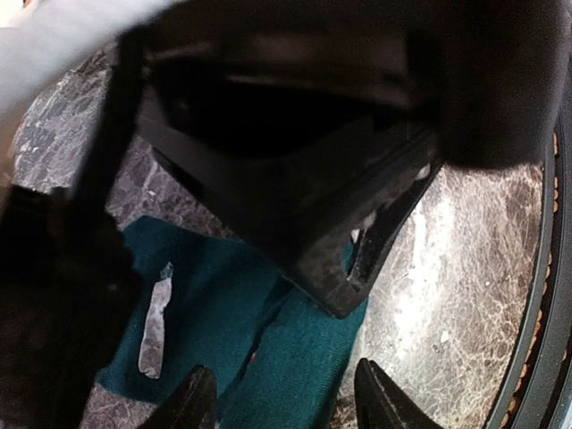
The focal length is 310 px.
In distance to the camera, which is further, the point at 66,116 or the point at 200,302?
the point at 66,116

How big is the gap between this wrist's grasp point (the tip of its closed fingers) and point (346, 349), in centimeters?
2.4

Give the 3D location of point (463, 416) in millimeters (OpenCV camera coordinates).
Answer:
(85, 92, 102)

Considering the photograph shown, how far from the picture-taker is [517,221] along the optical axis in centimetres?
12.9

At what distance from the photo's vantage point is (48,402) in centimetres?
3.3

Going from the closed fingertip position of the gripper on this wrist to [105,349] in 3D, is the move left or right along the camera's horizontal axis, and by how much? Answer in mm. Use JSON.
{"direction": "left", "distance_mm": 29}

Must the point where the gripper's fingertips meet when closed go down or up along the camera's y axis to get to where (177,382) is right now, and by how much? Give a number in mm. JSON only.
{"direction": "down", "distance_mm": 20}

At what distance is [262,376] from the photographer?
0.095 metres

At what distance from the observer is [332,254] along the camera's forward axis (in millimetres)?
56

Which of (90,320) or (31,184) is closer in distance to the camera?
(90,320)

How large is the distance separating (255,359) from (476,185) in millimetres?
135

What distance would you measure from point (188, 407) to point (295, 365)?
0.041 meters

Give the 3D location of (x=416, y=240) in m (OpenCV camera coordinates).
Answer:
(0.063, 0.011, 0.131)

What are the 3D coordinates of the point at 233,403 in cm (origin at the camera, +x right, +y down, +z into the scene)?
(-1.6, 6.5, 9.3)

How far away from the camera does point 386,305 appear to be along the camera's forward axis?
123 millimetres

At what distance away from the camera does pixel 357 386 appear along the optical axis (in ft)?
0.286

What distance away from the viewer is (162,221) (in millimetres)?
142

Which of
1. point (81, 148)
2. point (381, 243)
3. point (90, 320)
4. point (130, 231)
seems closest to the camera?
point (90, 320)

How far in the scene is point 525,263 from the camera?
0.400ft

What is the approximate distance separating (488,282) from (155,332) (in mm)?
157

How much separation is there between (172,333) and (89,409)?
2.68 inches

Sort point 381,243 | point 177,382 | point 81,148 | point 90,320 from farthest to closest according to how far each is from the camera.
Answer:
1. point 81,148
2. point 177,382
3. point 381,243
4. point 90,320

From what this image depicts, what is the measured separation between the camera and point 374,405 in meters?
0.069

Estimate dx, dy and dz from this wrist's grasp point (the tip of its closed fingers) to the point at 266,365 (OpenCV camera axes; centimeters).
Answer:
(-0.6, -0.1, 0.6)

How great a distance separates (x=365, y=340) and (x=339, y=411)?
3.3 cm

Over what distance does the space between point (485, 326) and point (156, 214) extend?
6.63 inches

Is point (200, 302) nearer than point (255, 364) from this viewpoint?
No
